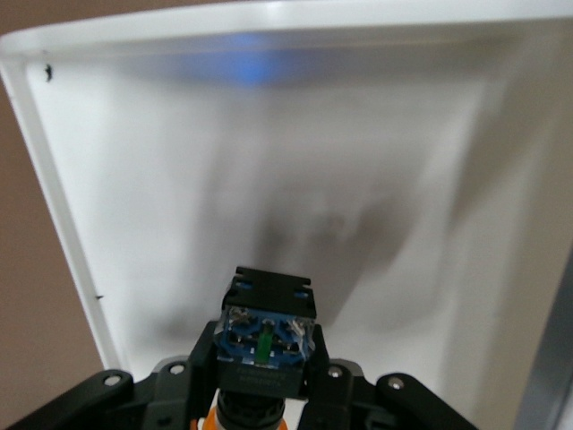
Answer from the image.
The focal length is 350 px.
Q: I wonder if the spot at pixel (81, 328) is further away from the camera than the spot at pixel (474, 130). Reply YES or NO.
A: YES
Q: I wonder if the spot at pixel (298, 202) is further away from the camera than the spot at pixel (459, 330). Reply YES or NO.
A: NO
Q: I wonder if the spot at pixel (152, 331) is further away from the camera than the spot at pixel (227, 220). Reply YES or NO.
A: YES
